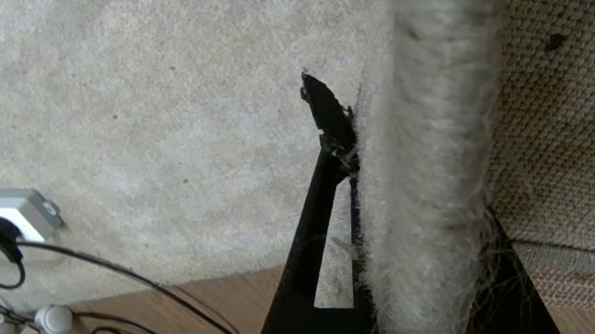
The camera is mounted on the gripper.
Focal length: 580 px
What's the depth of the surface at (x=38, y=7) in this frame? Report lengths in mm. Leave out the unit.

484

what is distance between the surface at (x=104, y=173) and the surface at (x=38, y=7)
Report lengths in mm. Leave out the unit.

197

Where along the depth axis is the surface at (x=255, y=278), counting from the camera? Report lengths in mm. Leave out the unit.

666

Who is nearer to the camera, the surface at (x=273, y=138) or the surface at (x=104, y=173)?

surface at (x=273, y=138)

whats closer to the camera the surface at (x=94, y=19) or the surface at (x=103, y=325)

surface at (x=94, y=19)

